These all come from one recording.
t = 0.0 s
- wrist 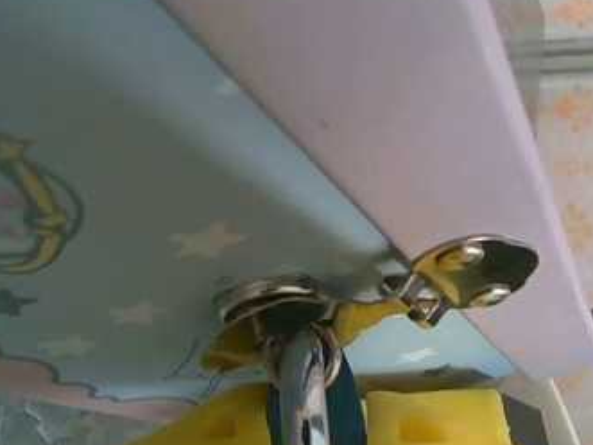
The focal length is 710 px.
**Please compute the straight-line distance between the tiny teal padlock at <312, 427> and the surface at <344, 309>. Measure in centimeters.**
Roughly 1.4 cm.

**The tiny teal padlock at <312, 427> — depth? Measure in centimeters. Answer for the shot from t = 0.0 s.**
Roughly 7.4 cm.

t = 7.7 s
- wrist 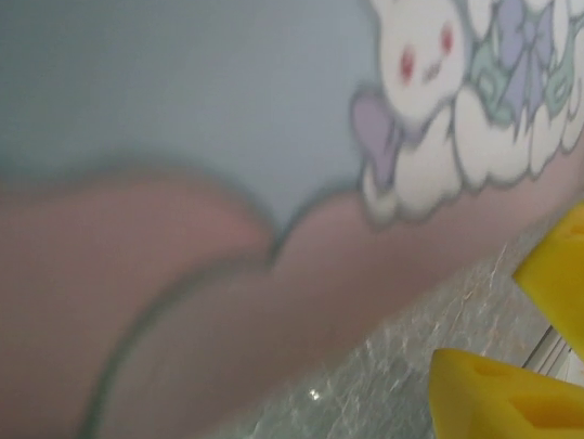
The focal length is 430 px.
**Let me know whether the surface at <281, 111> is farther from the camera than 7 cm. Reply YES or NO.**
YES.

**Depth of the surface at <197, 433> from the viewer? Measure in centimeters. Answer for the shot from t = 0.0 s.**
Roughly 8.3 cm.

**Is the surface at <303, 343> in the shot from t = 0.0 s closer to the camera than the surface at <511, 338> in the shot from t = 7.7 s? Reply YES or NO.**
YES.

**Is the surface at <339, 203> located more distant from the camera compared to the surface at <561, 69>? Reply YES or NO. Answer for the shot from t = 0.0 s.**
NO.

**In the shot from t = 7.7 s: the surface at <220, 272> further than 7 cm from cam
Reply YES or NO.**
YES.

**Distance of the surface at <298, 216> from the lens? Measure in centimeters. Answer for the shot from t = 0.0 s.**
Roughly 6.6 cm.

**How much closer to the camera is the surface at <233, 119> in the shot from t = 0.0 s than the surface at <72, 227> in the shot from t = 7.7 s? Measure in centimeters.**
3.6 cm.

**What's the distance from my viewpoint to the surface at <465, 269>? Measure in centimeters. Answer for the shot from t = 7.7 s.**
Roughly 25.3 cm.

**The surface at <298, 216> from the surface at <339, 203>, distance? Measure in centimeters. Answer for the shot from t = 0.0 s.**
Roughly 0.4 cm.

